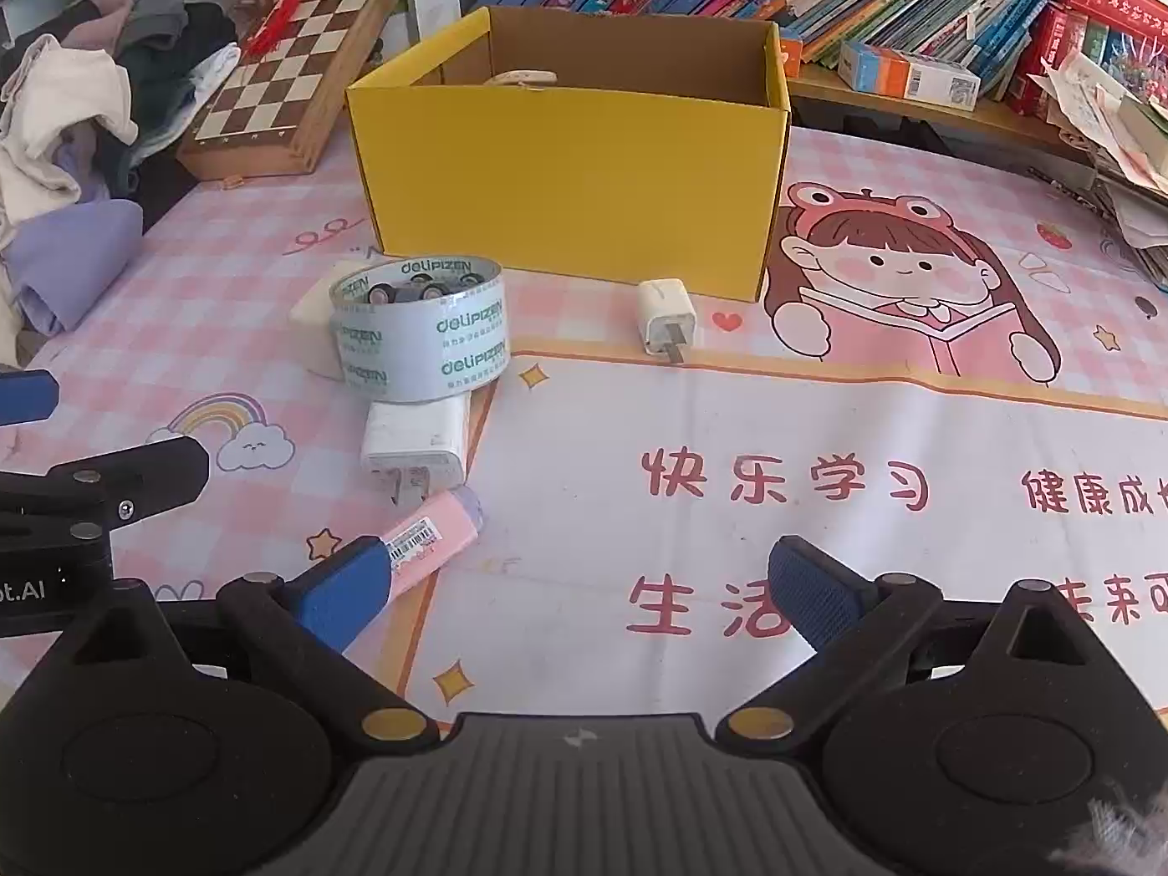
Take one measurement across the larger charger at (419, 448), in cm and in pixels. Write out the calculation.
True size: about 4.5 cm
Edge pixels: (361, 448), (466, 448)
Apparent size = 466 - 361 = 105 px
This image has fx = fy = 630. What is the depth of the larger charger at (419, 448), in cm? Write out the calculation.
Depth = focal length * true size / apparent size = 630 * 4.5 / 105 = 27.0 cm
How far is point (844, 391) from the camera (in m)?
0.301
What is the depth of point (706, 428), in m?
0.288
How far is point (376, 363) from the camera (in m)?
0.258
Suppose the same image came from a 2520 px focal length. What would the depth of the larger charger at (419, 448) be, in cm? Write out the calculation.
Depth = focal length * true size / apparent size = 2520 * 4.5 / 105 = 108.0 cm
